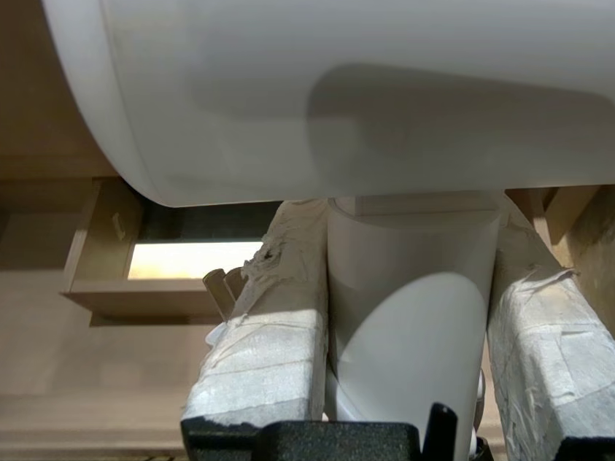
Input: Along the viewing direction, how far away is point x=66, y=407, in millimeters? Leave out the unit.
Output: 625
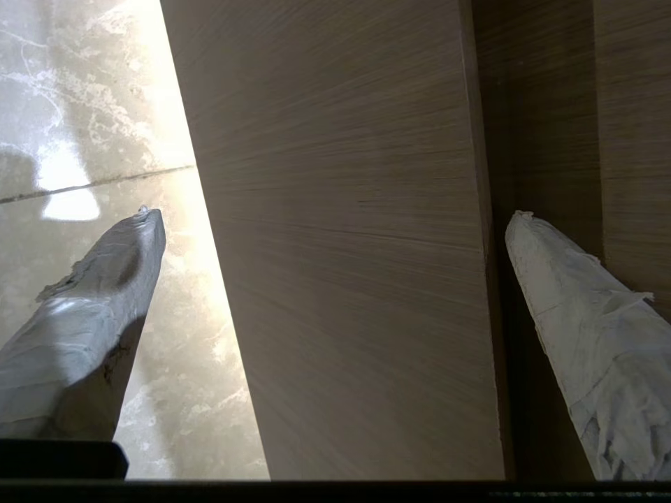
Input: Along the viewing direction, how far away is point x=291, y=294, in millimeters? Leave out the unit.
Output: 241
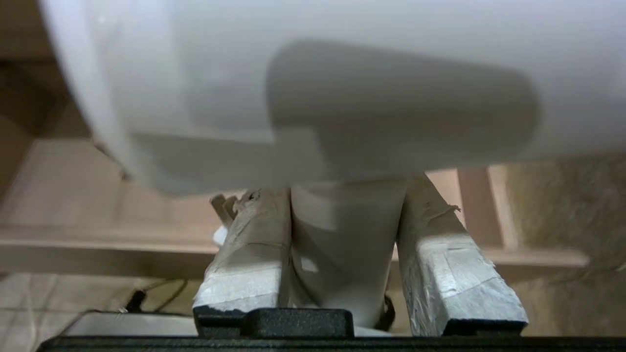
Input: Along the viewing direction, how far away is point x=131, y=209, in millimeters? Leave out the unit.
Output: 536
